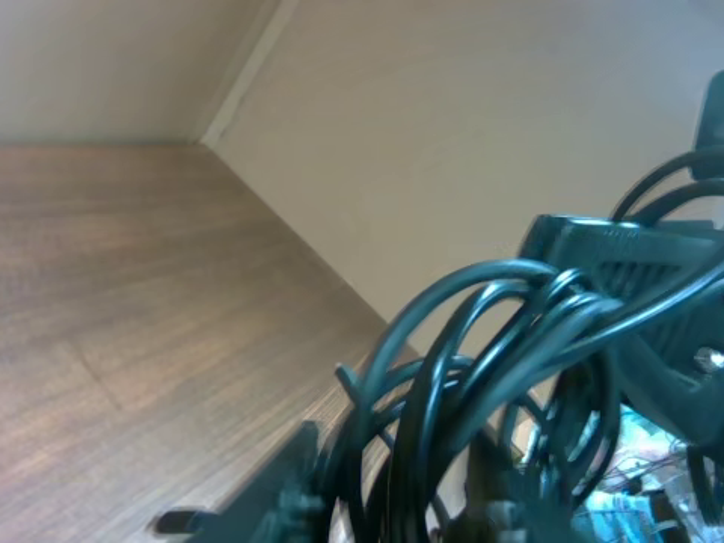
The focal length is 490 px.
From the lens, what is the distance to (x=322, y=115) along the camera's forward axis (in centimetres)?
87.3

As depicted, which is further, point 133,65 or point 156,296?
point 133,65

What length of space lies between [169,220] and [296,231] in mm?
258

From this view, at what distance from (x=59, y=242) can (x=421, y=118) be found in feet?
1.782

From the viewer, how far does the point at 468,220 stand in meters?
0.811

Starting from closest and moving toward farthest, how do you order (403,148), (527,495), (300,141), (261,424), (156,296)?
(527,495) → (261,424) → (156,296) → (403,148) → (300,141)

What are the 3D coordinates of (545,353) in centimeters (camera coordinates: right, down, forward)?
(3.7, 1.7, 9.7)

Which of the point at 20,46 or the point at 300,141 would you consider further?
the point at 300,141

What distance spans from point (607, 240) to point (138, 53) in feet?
2.492

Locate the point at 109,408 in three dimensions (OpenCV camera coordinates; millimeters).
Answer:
(-241, 131, 483)

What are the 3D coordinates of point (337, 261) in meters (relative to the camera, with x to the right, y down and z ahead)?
(-0.045, -0.018, 0.927)

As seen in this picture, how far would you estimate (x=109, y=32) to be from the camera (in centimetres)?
65.8

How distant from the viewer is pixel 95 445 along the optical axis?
1.480 feet

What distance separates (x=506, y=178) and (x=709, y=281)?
68.5 centimetres

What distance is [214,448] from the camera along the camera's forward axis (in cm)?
51.6

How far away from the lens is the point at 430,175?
0.819m

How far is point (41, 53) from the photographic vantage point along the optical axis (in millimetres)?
612

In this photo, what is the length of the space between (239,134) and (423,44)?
38.8 cm

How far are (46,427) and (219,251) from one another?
1.196 feet

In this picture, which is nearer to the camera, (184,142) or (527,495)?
(527,495)

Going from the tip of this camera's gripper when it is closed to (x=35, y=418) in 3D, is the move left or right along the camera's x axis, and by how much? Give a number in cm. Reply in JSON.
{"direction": "left", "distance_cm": 28.7}

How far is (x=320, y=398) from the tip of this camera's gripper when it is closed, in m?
0.583

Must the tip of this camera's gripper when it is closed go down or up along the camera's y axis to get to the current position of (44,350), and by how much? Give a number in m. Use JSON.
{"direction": "down", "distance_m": 0.042}

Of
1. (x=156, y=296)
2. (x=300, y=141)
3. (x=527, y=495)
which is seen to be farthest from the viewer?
(x=300, y=141)

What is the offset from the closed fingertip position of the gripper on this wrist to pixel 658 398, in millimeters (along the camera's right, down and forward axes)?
(79, 3, 39)

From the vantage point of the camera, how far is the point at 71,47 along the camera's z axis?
63.6cm

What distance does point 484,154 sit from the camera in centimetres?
77.5
